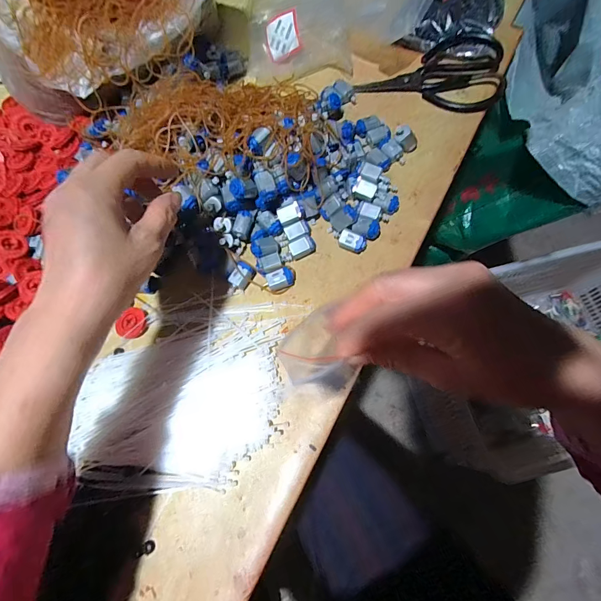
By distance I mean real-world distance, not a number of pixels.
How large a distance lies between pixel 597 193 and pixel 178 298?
53.3cm

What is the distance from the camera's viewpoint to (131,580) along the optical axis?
0.29 m

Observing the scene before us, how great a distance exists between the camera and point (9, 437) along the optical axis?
18.1cm

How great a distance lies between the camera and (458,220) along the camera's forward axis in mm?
628

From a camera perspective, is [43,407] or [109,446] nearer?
[43,407]

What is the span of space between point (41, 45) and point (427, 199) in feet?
1.44

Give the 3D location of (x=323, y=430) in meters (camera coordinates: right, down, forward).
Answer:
(0.021, 0.117, 0.321)

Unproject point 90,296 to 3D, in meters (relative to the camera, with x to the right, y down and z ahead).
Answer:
(-0.124, -0.002, 0.208)

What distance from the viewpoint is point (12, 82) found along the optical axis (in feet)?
1.39

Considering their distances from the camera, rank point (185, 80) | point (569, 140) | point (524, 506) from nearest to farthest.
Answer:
point (185, 80), point (569, 140), point (524, 506)

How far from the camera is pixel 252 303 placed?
14.55 inches

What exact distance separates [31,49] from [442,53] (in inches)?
18.74

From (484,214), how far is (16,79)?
690 millimetres

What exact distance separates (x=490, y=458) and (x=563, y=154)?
529 millimetres

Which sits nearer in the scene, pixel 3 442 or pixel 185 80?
pixel 3 442

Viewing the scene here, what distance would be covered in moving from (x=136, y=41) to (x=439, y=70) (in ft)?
1.17

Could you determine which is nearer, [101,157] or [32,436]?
[32,436]

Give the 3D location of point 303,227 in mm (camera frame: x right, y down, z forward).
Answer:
(3, -78, 379)

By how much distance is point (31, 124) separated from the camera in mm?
451

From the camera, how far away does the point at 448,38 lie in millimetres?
445

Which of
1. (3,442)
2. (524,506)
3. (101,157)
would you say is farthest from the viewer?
(524,506)

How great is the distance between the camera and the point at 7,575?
18.0 centimetres

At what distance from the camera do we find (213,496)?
308 millimetres
